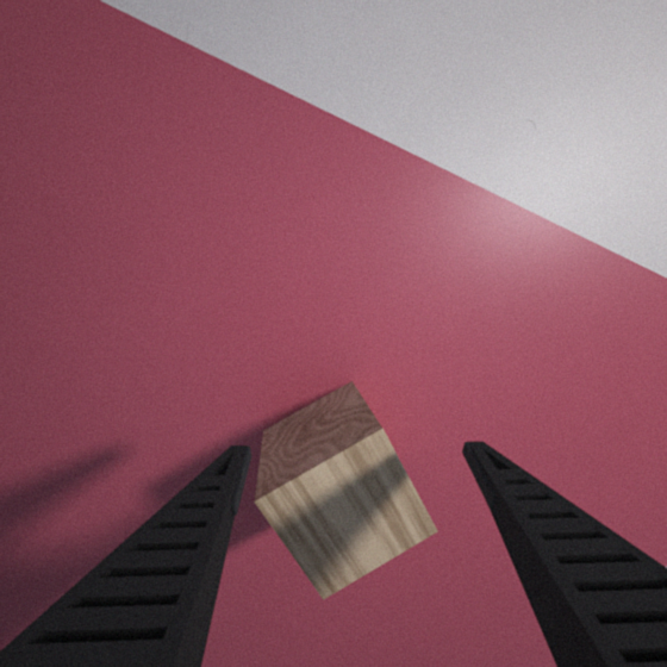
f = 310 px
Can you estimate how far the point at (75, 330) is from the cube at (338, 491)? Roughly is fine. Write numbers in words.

one hundred twenty-six millimetres

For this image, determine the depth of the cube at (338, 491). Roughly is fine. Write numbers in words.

one hundred eight millimetres

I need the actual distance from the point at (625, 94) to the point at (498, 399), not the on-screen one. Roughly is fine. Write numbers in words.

one hundred sixty-one millimetres

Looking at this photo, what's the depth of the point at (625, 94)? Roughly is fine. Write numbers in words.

one hundred fifty-one millimetres

